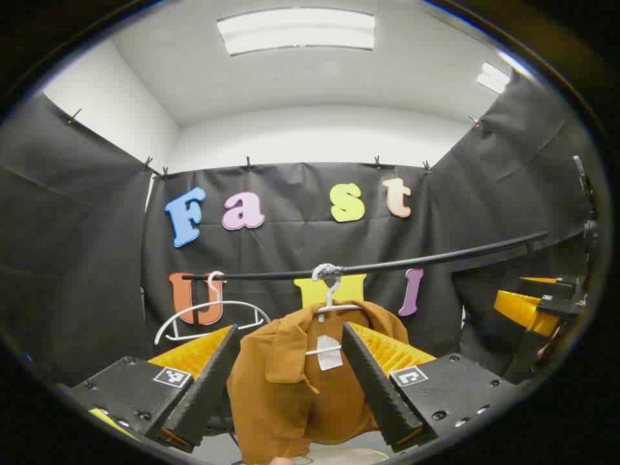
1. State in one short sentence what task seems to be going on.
A robot seems to be handling a garment on a hanger at a rail.
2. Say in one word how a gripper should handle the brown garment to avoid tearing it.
Gently
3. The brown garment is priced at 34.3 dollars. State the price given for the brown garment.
34.3 dollars
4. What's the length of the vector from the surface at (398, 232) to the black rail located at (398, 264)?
approx. 722 mm
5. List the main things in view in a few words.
Brown garment, hangers, rail, colourful letters, black curtains, grippers
